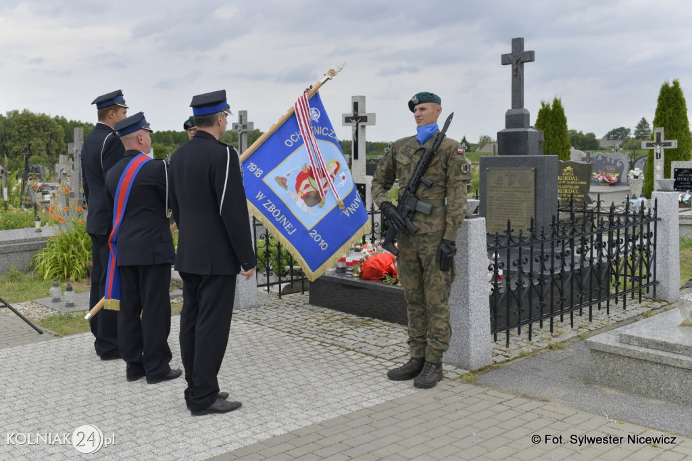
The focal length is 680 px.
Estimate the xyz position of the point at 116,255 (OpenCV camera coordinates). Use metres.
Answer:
(-1.75, 0.19, 5.17)

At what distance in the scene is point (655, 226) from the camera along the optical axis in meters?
7.83

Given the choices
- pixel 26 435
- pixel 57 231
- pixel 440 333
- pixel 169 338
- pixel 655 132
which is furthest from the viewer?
pixel 655 132

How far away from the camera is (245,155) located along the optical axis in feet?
19.8

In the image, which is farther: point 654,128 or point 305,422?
point 654,128

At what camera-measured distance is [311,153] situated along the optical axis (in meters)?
6.36

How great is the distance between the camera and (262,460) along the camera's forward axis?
3809mm

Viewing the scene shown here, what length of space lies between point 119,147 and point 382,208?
2.33 metres

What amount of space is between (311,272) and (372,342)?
875mm

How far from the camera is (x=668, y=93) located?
2350cm

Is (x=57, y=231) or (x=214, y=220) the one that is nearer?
(x=214, y=220)

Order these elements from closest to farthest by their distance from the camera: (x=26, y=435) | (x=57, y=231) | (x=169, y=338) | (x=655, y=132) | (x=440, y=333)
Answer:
(x=26, y=435) < (x=440, y=333) < (x=169, y=338) < (x=57, y=231) < (x=655, y=132)

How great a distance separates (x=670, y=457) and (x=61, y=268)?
8.59 meters

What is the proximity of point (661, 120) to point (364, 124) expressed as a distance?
16.3 metres

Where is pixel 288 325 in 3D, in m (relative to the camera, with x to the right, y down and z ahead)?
(-0.60, 0.98, 7.04)

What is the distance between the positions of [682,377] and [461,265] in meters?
1.72

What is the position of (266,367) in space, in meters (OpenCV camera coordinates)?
(-0.65, 1.13, 5.60)

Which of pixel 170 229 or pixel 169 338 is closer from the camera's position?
pixel 170 229

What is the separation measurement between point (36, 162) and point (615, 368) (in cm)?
4396

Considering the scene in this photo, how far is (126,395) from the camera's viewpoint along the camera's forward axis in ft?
16.3

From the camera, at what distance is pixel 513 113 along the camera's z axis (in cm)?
881

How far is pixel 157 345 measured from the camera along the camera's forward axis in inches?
204

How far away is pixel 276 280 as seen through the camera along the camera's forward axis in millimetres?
9258
